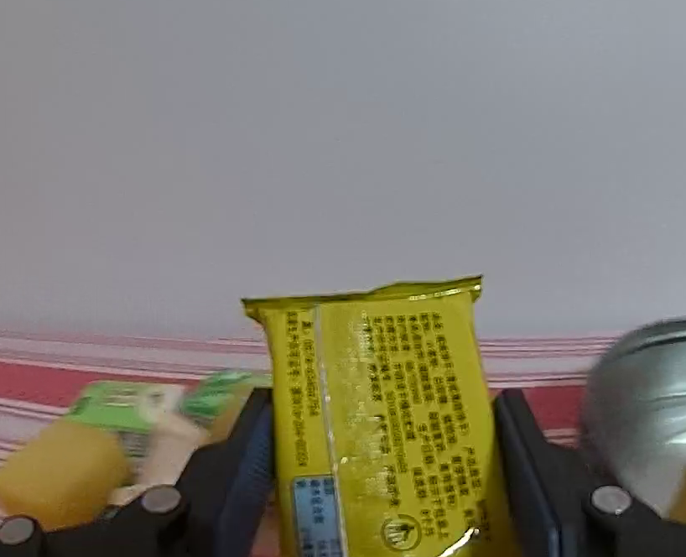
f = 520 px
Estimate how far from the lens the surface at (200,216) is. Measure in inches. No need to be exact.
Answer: That's 16in.
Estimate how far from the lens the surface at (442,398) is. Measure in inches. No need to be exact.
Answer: That's 4in.
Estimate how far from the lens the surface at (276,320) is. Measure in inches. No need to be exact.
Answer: That's 5in.
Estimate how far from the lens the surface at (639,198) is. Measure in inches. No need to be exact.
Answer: That's 15in.
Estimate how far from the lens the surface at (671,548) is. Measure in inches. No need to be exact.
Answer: That's 2in.
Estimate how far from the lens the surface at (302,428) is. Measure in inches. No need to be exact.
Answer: That's 4in.
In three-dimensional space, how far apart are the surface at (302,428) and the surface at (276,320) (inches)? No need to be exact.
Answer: Estimated: 1in.
